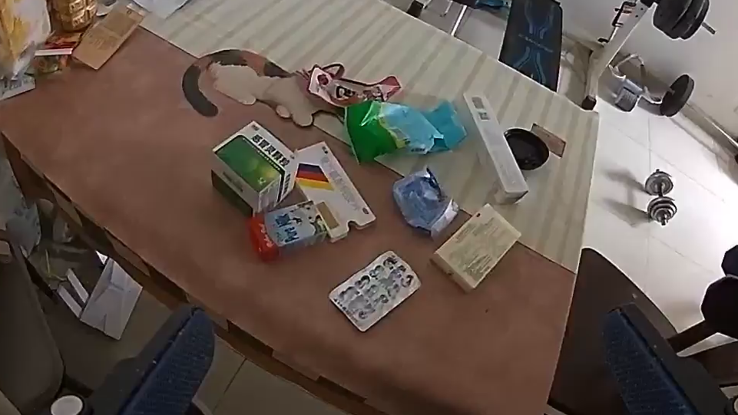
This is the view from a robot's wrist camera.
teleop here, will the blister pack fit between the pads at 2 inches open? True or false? false
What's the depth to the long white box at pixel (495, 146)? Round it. Maybe 30 inches.
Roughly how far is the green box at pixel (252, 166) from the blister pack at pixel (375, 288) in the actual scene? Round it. roughly 9 inches
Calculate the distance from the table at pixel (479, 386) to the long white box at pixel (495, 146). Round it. Best guess: 15 inches.
